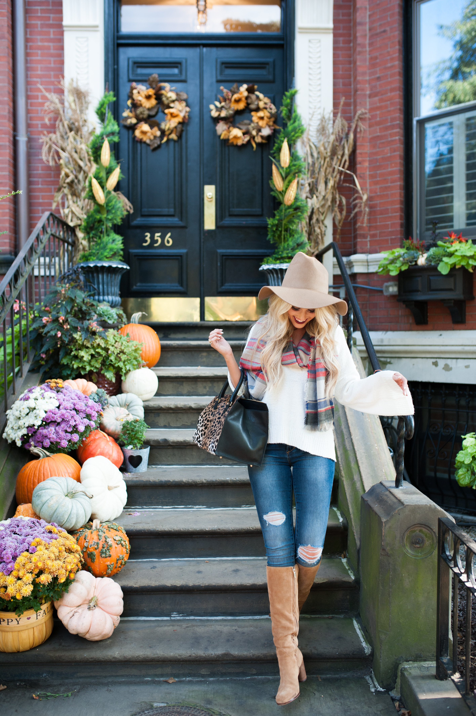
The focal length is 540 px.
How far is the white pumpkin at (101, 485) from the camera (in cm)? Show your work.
Edges: (95, 456), (113, 519)
Actual size ≈ 38.2 cm
Apparent size = √((113 − 95)² + (519 − 456)²) = 66 px
Depth = focal length × actual size ÷ apparent size = 540 × 38.2 ÷ 66 = 312.5 cm
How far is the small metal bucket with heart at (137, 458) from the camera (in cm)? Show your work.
Edges: (121, 449), (149, 449)
Actual size ≈ 18.8 cm
Apparent size = 149 − 121 = 28 px
Depth = focal length × actual size ÷ apparent size = 540 × 18.8 ÷ 28 = 362.6 cm
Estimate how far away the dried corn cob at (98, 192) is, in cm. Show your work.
Edges: (91, 176), (103, 205)
Actual size ≈ 27.5 cm
Apparent size = √((103 − 91)² + (205 − 176)²) = 31 px
Depth = focal length × actual size ÷ apparent size = 540 × 27.5 ÷ 31 = 479.0 cm
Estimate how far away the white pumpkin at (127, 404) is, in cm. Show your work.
Edges: (108, 397), (144, 416)
Actual size ≈ 29.2 cm
Apparent size = √((144 − 108)² + (416 − 397)²) = 41 px
Depth = focal length × actual size ÷ apparent size = 540 × 29.2 ÷ 41 = 384.6 cm
